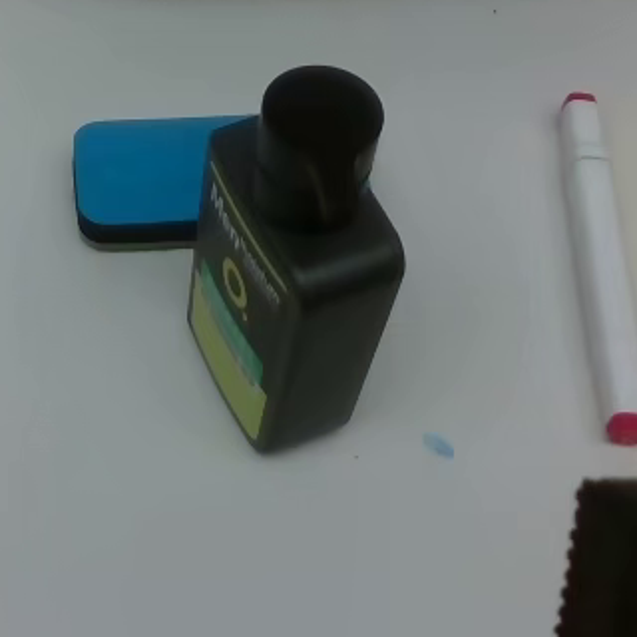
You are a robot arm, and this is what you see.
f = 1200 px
**Counting sideways only, which of the blue eraser or the dark green pump bottle at pixel (x=301, y=255) sits farther from the left side of the frame?**
the dark green pump bottle

**Would a gripper nudging the blue eraser straight to the image's vertical midline push it left or right?**
right

